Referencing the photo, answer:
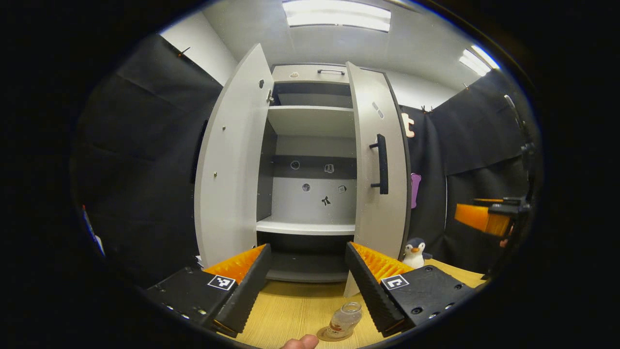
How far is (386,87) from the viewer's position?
1.567ft

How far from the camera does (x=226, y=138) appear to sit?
0.237m

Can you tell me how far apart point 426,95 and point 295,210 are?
1.842m

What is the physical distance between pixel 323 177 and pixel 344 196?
13.7 centimetres

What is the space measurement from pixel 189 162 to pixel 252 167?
656 mm

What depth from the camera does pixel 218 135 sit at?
8.19 inches

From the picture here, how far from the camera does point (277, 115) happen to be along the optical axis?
505mm

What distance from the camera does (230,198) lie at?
0.269 meters

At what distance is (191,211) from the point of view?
687mm

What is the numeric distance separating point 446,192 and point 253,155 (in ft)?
4.323

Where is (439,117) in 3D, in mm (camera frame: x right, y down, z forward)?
(1024, -558, 866)

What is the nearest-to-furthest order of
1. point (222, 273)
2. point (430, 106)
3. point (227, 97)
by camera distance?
point (222, 273), point (227, 97), point (430, 106)

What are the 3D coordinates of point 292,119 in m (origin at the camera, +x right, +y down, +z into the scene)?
(-0.077, -0.243, 0.543)

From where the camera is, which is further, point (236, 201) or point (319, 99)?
point (319, 99)

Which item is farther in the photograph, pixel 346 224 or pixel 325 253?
pixel 325 253

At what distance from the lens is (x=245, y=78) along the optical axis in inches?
9.88

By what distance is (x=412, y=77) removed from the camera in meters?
1.192
